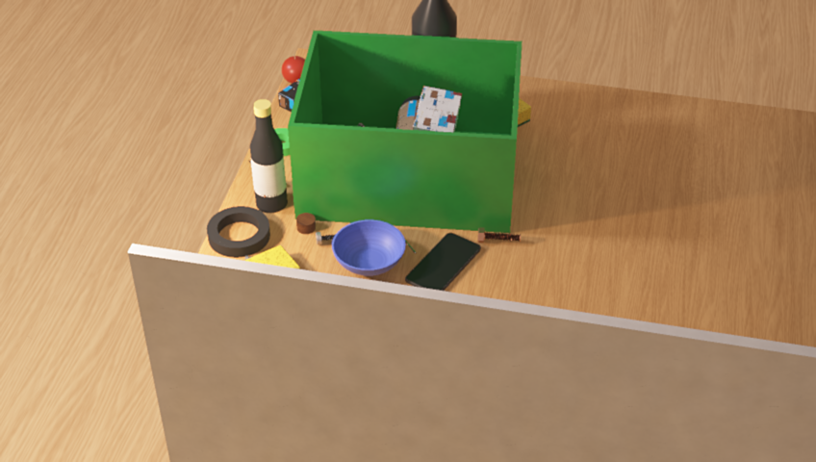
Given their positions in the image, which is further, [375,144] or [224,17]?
[224,17]

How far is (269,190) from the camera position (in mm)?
2409

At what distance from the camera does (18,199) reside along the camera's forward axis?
135.61 inches

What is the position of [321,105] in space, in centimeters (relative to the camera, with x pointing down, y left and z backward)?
(-25.1, 17.2, -261.5)

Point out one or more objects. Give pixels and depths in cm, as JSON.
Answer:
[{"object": "bowl", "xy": [369, 246], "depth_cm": 237.2}, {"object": "phone", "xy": [443, 263], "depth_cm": 233.5}]

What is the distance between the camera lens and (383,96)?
2586 mm

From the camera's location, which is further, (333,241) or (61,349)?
(61,349)

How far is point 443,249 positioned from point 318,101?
1.396 ft

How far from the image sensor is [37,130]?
12.017 ft

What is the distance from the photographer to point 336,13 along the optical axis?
13.440 ft

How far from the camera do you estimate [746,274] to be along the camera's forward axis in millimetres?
2323

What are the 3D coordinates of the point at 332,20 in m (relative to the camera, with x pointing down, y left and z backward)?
(-0.654, 0.235, -4.068)

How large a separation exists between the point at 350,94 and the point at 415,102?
6.41 inches

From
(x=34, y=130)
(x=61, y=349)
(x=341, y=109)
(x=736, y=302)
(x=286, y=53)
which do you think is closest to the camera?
(x=736, y=302)

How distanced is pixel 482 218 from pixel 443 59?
339 millimetres

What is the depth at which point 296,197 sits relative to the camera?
239.7cm

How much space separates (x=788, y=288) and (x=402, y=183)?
0.705 meters

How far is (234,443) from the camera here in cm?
233.2
